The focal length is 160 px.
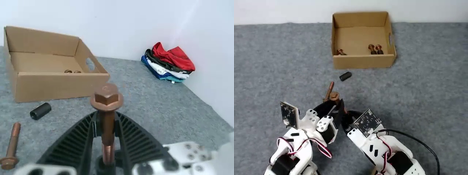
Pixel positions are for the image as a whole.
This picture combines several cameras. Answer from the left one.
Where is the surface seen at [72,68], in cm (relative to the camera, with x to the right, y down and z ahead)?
(-12.5, -5.5, 46.7)

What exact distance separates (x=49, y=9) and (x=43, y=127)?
1.007 ft

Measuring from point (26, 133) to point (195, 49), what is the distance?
672 millimetres

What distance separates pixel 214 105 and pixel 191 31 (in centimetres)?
32.0

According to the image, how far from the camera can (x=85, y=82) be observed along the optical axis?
356mm

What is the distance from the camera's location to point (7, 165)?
0.686 ft

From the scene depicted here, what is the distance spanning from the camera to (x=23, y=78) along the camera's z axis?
0.904 feet

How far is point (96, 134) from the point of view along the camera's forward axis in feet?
0.374

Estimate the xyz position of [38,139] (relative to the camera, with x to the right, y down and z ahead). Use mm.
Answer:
(-125, 84, 267)

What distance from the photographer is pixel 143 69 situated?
68.4 centimetres

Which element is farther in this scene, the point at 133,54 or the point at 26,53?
the point at 133,54

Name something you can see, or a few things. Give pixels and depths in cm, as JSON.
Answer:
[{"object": "plain white wall", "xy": [146, 21], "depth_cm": 61.4}]

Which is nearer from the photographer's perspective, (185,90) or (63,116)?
(63,116)

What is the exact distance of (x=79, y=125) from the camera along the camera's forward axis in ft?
0.354

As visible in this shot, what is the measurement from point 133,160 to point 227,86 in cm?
65.0

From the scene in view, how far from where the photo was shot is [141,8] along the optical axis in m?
0.564

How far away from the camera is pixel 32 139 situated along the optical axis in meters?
0.262

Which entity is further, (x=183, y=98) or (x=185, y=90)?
(x=185, y=90)
